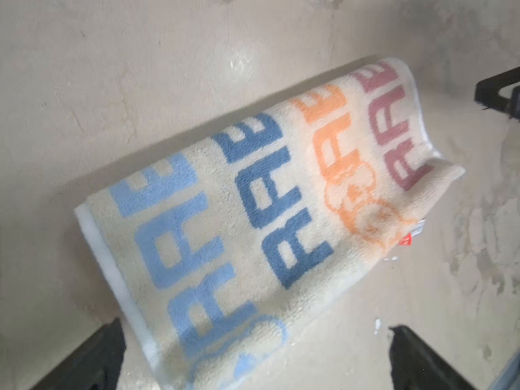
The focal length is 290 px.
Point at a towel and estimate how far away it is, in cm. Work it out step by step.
Pixel: (238, 233)
Endpoints: (229, 128), (323, 308)
Apparent size = sqrt((323 - 229)**2 + (308 - 128)**2) = 203 px
Actual size ~ 11.4 cm
Distance = focal length * actual size / apparent size = 290 * 11.4 / 203 = 16.3 cm
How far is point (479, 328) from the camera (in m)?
0.27
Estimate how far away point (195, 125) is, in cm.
19.1
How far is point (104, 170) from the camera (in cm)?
16.5
